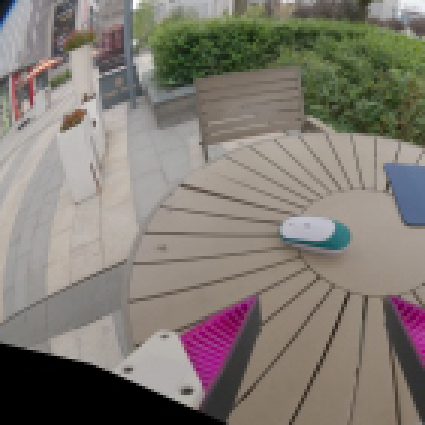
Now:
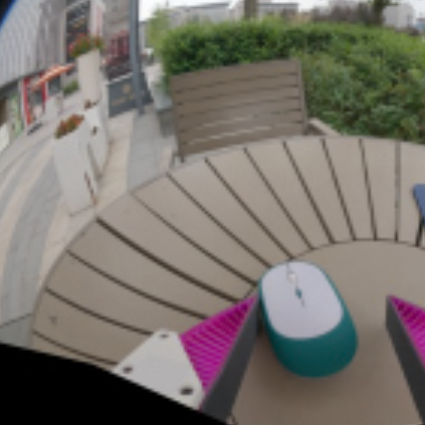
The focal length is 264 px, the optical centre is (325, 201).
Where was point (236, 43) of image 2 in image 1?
[228, 40]
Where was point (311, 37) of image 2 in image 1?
[299, 34]
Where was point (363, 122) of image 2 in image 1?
[347, 115]
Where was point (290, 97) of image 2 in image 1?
[292, 99]
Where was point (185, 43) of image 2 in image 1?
[181, 40]
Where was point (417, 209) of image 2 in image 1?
[386, 175]
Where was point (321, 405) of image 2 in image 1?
[345, 256]
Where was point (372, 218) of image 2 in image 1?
[360, 180]
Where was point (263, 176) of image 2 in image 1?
[293, 158]
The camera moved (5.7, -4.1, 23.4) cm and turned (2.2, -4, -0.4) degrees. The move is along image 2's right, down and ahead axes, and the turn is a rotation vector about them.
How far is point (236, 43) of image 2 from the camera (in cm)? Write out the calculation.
In image 1: (228, 40)
Lens distortion: too large to triangulate
Estimated depth: about 258.6 cm
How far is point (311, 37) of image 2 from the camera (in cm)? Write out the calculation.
In image 1: (299, 34)
Lens distortion: too large to triangulate
Estimated depth: about 295.5 cm
